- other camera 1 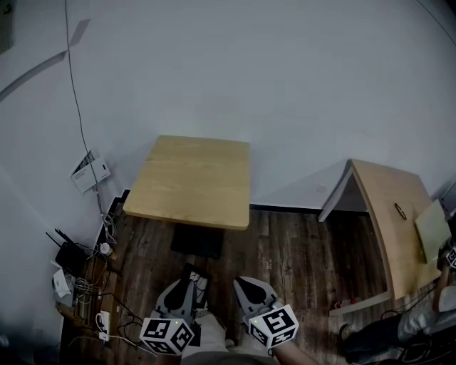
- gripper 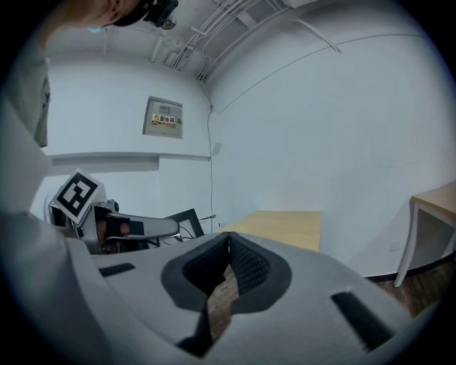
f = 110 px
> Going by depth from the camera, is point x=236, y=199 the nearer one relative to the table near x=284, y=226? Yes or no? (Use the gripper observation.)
No
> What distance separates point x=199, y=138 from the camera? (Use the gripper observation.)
52 in
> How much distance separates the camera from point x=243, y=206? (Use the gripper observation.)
48 in
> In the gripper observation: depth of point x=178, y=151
45 in
